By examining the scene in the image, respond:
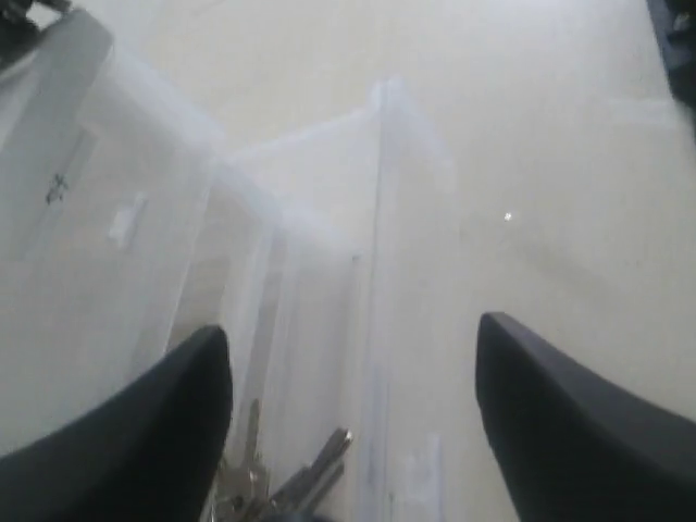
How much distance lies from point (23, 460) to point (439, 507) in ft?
0.803

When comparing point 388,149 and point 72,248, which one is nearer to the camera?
point 72,248

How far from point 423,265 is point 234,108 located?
0.358m

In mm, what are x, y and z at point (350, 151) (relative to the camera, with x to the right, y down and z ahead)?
(4, -73, 458)

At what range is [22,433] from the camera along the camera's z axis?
198mm

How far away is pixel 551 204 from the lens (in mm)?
329

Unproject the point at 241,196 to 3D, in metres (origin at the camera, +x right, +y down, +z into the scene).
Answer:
(-0.063, -0.025, 0.326)

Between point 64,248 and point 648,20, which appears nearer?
point 64,248

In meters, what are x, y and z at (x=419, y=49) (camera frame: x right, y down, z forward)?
(0.066, -0.168, 0.483)

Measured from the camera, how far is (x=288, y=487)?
315mm

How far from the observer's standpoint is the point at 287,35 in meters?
0.632

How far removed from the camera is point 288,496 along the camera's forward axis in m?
0.309

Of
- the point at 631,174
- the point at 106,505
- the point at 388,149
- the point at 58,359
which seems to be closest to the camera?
the point at 106,505

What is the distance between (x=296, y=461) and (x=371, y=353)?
79mm

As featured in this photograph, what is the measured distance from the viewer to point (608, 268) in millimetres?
291

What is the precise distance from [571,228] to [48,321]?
0.271 m

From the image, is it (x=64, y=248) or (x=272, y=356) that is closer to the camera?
(x=64, y=248)

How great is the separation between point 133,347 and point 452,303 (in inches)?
7.15

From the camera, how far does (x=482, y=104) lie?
1.329ft

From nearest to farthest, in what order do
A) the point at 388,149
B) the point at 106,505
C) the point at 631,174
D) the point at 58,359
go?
the point at 106,505 < the point at 58,359 < the point at 631,174 < the point at 388,149

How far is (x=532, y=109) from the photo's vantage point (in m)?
0.377

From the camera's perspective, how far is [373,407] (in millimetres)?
319

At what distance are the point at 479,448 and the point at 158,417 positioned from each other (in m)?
0.228
